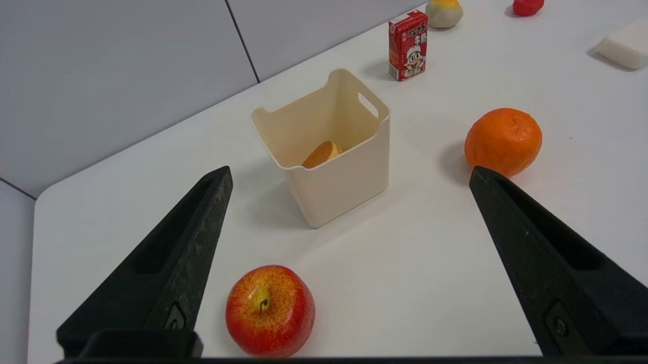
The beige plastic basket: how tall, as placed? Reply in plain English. It's 11.3 cm tall.
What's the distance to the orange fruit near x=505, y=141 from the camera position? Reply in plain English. Estimated at 32.6 cm.
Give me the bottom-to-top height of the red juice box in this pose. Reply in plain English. It stands 8.8 cm high.
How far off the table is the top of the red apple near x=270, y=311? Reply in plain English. Its top is 6.9 cm up.
